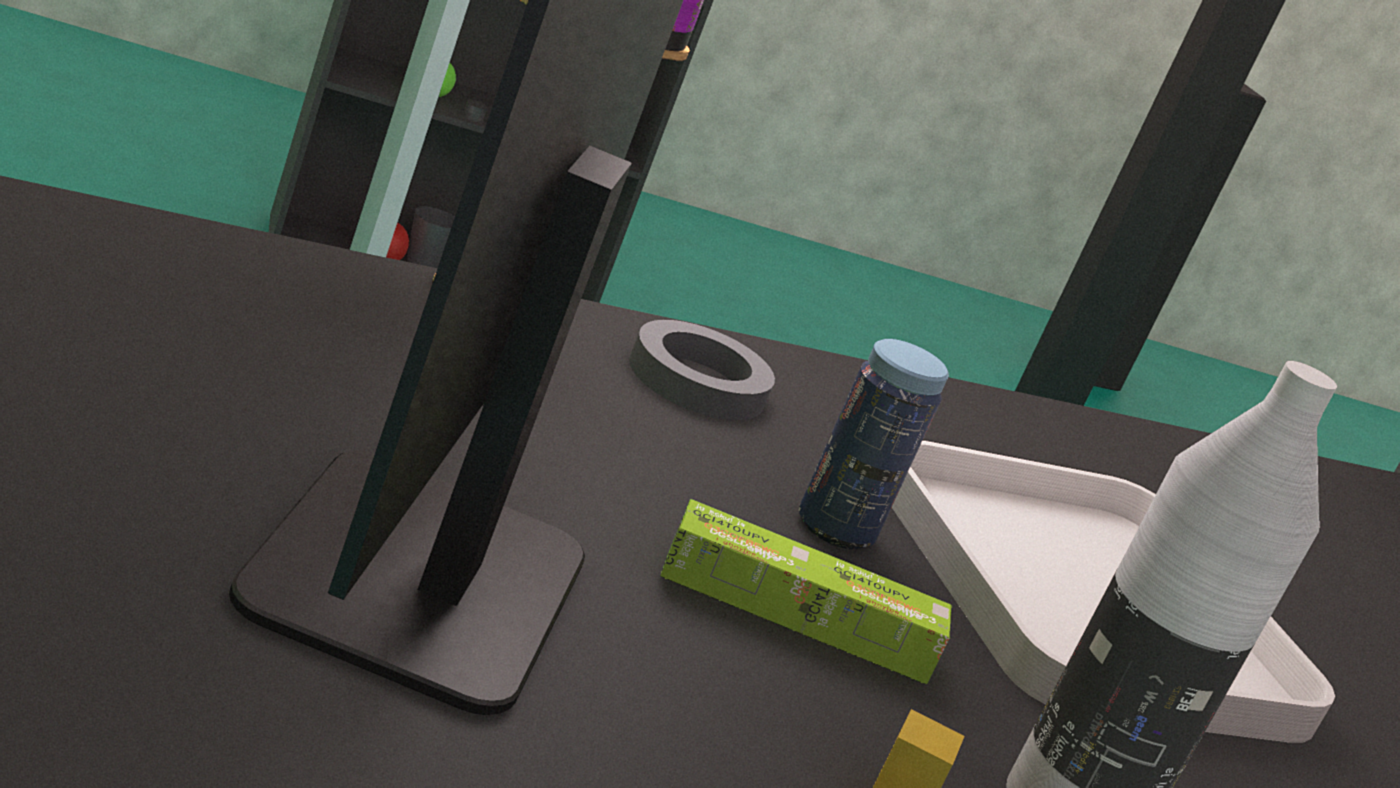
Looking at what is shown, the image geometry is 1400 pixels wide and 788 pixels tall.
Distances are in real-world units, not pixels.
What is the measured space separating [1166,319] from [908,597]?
3.212 meters

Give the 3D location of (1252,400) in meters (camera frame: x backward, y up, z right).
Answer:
(-4.284, -0.014, 1.177)

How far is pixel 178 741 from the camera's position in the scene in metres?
0.982

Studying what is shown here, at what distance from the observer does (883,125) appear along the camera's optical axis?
4.069 metres

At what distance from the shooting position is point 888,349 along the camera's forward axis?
1391mm

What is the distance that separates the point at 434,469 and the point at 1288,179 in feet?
11.684

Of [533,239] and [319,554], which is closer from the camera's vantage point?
[533,239]

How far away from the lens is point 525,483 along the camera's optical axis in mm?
1344

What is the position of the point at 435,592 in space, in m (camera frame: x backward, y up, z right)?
(-1.160, -0.114, -0.153)

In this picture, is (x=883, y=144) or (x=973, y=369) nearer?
(x=973, y=369)

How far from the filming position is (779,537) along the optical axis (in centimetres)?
132.2

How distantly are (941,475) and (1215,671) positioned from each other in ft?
1.544

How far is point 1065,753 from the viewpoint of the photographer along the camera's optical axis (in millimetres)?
1176

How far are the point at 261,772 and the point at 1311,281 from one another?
3.776 metres

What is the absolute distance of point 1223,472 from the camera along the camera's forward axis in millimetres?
1105

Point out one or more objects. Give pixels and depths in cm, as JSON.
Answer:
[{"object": "bottle", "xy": [1186, 600], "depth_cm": 111.9}]

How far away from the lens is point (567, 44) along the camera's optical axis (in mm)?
883

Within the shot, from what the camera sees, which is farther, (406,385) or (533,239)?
(533,239)
